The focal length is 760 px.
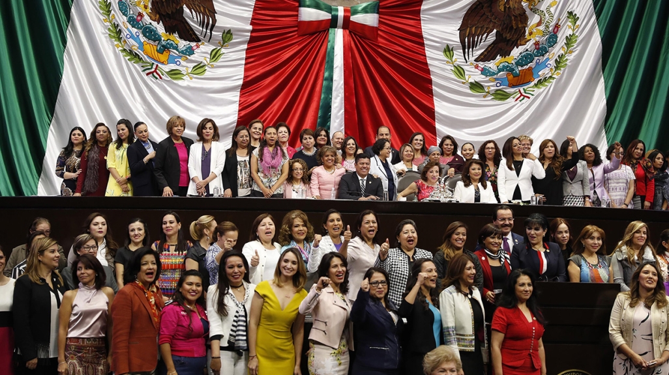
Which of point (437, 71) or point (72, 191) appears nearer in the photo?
point (72, 191)

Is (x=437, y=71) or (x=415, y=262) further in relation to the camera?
(x=437, y=71)

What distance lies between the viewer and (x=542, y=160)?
784 centimetres

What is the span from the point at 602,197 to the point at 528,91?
2.43 meters

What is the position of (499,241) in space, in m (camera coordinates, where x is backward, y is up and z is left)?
(-5.66, -0.41, -1.23)

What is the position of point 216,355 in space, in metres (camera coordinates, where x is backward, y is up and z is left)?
(-4.84, -1.07, 0.75)

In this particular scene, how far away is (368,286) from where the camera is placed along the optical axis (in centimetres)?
488

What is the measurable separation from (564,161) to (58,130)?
5.93m

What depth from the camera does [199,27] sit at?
9.85 m

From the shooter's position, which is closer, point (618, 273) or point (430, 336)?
point (430, 336)

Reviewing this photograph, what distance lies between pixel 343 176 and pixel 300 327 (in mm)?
2211

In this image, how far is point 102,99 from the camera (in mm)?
9367

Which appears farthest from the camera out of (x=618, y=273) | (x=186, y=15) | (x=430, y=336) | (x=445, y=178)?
(x=186, y=15)

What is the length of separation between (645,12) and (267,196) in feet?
21.1

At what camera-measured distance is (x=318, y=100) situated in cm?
997

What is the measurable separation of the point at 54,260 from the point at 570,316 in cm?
381

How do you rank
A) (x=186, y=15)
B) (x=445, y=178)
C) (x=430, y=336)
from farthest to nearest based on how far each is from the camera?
(x=186, y=15) → (x=445, y=178) → (x=430, y=336)

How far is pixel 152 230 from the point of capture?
6.75 meters

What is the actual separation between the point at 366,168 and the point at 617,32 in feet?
17.6

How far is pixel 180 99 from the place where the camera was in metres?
9.70

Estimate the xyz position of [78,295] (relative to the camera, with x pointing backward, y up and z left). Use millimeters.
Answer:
(-4934, -708, 1670)

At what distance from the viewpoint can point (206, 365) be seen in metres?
4.93

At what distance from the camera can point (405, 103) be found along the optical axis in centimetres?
1010
